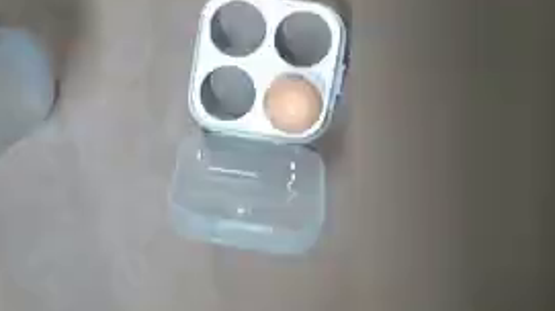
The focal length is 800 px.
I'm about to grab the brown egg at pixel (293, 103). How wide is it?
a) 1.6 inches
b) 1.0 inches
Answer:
a) 1.6 inches
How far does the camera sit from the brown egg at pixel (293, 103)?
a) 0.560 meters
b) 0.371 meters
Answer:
a) 0.560 meters
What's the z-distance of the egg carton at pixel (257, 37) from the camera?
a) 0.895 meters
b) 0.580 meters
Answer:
b) 0.580 meters
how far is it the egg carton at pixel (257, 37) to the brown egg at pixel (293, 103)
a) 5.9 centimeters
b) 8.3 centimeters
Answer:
a) 5.9 centimeters
